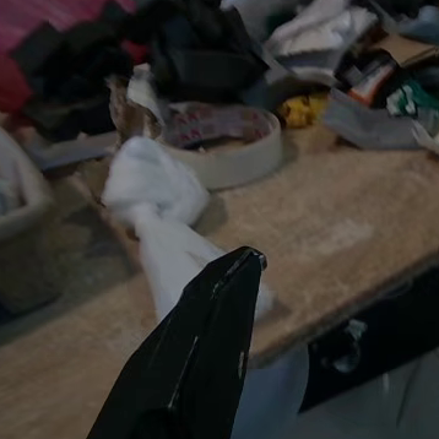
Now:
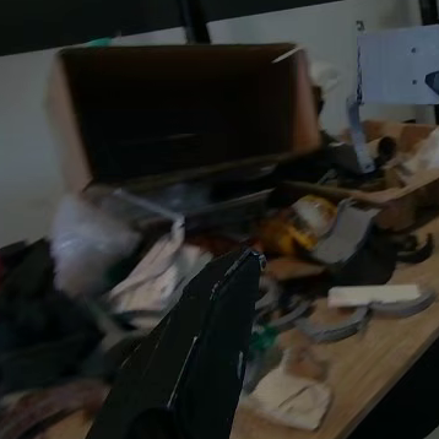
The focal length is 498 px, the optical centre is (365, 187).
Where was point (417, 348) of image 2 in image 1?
out of view
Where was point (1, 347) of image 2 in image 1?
[177, 45]
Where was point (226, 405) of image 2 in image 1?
on the gripper
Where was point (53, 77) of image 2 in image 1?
out of view
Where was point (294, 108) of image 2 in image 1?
out of view
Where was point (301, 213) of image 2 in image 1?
out of view
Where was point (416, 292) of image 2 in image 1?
out of view
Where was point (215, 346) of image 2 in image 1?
on the gripper
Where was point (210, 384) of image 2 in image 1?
on the gripper
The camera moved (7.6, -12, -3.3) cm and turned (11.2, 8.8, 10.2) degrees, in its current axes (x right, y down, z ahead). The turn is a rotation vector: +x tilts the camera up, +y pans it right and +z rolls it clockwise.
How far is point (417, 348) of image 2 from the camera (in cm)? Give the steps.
Match in image 1: out of view, so can't triangulate
Depth ≈ 39.7 cm
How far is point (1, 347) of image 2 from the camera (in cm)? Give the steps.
Match in image 1: (177, 45)
Lens distortion: too large to triangulate
Depth ≈ 35.3 cm
